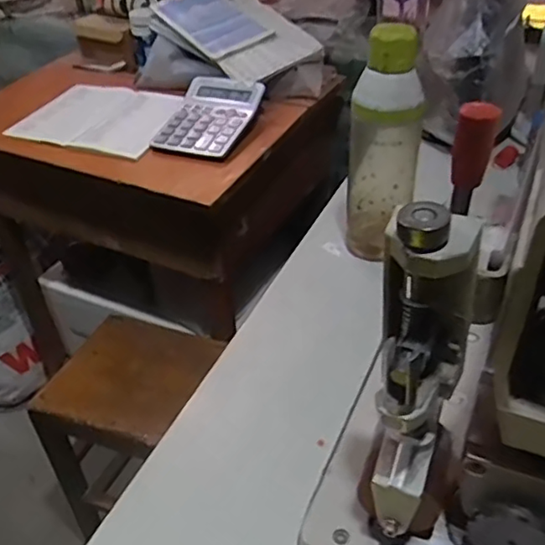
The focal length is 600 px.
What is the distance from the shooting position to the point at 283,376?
56.1 centimetres

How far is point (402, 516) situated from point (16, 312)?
131.1cm

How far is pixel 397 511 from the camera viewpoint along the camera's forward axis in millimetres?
359

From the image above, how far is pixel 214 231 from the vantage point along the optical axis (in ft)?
2.87

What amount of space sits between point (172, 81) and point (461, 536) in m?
0.90

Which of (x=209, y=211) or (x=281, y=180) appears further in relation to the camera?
(x=281, y=180)

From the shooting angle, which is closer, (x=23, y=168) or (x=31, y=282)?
(x=23, y=168)

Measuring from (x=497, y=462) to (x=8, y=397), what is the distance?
56.13 inches

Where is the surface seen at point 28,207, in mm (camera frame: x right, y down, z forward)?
(-433, -116, 1074)

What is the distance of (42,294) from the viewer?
134.3 cm

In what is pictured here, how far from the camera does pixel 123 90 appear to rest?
43.84 inches

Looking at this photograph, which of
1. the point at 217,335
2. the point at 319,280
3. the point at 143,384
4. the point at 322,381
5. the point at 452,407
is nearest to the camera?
the point at 452,407

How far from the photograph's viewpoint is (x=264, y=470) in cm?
49.5

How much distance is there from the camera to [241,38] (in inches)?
42.08

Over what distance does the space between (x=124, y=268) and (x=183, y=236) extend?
420 millimetres

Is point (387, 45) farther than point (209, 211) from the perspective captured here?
No

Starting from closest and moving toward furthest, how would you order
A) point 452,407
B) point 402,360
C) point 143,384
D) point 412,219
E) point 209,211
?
point 412,219 < point 402,360 < point 452,407 < point 209,211 < point 143,384

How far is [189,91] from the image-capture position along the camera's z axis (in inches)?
39.95

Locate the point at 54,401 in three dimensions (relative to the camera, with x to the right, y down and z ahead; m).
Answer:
(-0.345, 0.203, 0.949)

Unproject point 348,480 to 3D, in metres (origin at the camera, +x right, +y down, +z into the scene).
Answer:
(0.052, 0.144, 0.416)

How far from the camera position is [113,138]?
965 mm

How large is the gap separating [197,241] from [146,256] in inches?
6.60

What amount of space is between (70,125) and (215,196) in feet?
1.24
